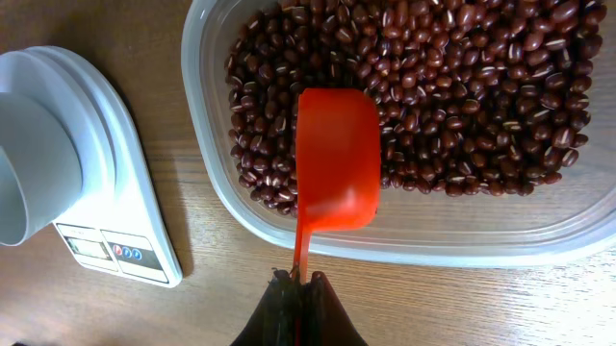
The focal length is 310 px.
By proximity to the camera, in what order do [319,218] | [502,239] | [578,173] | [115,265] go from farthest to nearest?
1. [115,265]
2. [502,239]
3. [578,173]
4. [319,218]

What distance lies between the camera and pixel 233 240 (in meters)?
0.261

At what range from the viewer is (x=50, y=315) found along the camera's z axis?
1.583 ft

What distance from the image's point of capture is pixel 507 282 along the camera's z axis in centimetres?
18.0

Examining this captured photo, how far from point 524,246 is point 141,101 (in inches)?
10.42

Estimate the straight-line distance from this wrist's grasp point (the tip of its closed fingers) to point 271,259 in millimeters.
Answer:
161

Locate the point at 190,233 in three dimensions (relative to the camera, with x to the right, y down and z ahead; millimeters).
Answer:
(-103, 55, 280)

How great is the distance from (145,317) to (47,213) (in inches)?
7.79

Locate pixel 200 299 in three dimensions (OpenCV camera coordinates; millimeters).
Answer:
(-103, 126, 308)

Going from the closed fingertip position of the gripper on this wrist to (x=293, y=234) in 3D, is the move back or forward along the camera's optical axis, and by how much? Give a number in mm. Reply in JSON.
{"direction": "forward", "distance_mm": 42}

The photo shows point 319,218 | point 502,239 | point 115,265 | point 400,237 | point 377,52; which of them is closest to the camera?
point 319,218

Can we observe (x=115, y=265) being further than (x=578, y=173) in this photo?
Yes

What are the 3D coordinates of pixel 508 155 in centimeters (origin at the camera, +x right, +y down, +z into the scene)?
(8.0, -0.7, 12.3)

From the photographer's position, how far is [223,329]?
0.309 meters

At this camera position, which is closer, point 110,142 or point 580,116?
point 580,116

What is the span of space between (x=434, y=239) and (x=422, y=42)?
0.119m

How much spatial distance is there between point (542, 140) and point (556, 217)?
0.221ft

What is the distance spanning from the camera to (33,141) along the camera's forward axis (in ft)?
0.689

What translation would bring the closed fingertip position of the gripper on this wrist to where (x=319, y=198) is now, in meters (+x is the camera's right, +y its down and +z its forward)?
(0.005, -0.026, 0.007)

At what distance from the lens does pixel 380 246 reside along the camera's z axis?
123 mm

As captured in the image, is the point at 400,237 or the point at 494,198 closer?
the point at 494,198

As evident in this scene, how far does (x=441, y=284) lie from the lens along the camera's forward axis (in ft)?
0.648

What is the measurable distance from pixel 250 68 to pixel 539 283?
19.2 cm

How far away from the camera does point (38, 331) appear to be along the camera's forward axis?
52.5cm

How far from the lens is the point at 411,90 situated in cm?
12.7

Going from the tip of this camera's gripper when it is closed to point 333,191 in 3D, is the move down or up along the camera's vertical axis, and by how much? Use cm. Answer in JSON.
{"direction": "up", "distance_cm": 2.9}

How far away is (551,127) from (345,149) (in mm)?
79
